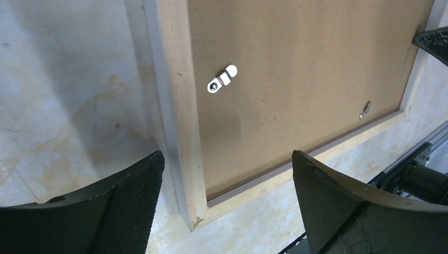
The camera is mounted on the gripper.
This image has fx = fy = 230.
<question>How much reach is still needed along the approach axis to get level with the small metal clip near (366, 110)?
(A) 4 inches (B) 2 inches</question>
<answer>(A) 4 inches</answer>
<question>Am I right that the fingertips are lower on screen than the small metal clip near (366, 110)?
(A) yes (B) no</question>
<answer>(A) yes</answer>
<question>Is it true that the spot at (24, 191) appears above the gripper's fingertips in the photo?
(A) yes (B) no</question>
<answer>(B) no</answer>
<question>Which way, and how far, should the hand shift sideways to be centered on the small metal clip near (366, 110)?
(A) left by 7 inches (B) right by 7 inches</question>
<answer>(B) right by 7 inches</answer>
